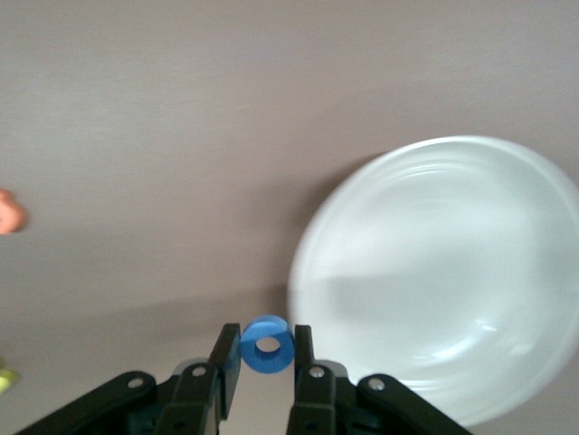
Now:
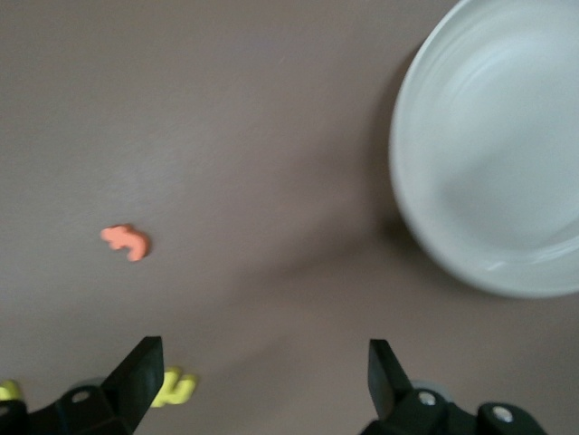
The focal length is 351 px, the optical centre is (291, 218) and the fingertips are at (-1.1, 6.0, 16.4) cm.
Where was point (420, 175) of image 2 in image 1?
[323, 263]
